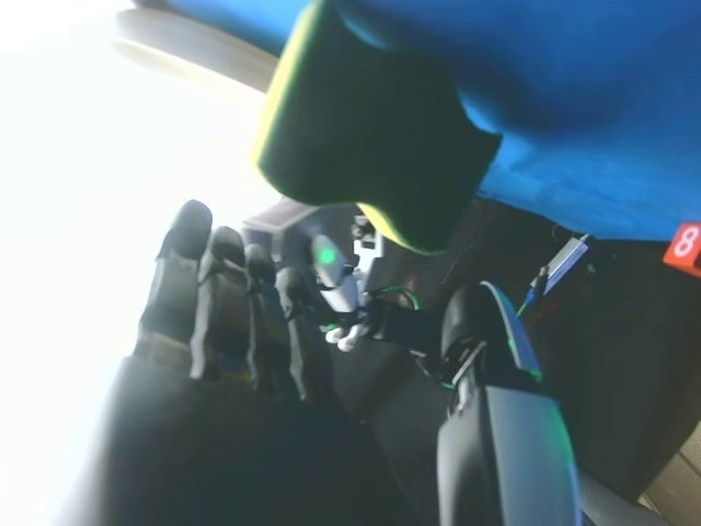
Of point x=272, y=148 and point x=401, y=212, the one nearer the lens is point x=272, y=148.
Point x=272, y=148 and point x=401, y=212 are 2.3 in apart.
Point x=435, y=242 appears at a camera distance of 6.9 in.
